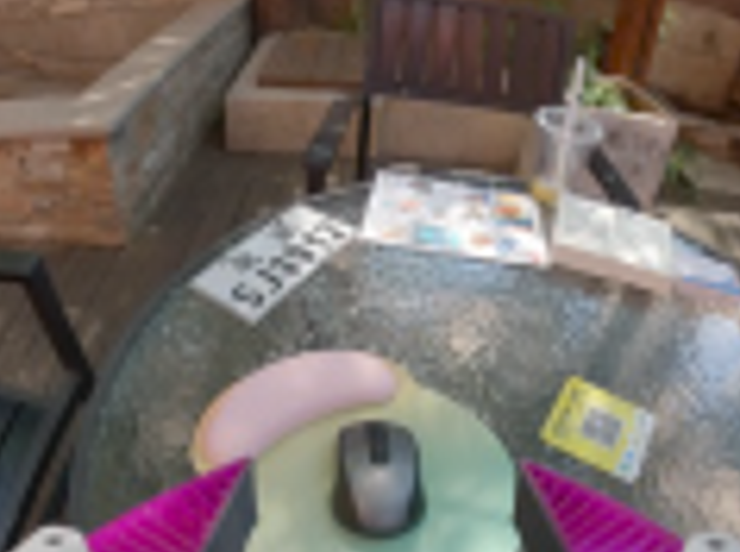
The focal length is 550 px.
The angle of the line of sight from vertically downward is 51°.
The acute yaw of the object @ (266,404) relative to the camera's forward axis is 55°.
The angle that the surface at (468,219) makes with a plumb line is 88°.
